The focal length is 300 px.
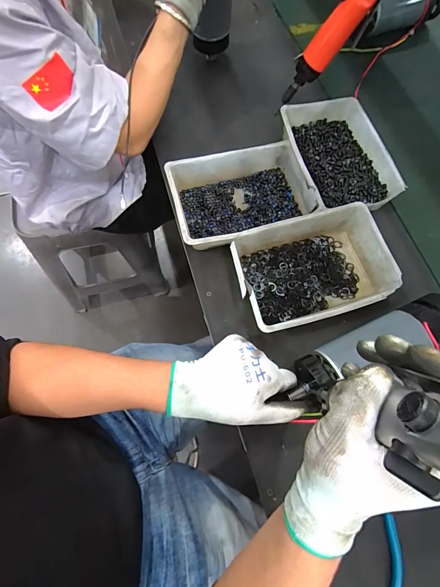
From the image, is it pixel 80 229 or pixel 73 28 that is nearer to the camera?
pixel 73 28

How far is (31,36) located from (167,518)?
0.637 metres

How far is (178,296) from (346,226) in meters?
0.859

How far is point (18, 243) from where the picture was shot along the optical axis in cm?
128.2

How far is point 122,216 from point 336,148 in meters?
0.455

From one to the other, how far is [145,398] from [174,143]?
1.510 ft

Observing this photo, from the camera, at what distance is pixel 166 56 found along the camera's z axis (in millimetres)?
429

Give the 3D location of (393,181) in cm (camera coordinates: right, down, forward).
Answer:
(26.8, -17.4, 47.0)

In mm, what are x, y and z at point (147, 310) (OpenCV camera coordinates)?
(-295, 67, 1231)

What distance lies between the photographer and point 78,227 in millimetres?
687

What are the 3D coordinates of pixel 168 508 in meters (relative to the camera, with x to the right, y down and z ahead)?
(-0.076, 0.321, 0.454)

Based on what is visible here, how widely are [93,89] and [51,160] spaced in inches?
8.42

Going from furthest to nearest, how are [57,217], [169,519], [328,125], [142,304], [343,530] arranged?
[142,304]
[57,217]
[328,125]
[169,519]
[343,530]

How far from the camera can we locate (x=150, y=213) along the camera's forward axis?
2.245 feet

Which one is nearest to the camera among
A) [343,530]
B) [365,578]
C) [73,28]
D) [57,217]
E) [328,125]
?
[343,530]

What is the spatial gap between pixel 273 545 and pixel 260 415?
4.64 inches

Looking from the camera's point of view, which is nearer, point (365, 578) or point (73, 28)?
point (365, 578)

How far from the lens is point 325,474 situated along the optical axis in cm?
20.0

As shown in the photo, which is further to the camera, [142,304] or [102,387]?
[142,304]

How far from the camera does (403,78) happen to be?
65.8 centimetres

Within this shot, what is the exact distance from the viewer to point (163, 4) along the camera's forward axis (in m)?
0.405

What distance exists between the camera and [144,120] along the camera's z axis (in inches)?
18.16

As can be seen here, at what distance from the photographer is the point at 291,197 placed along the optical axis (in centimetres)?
49.5
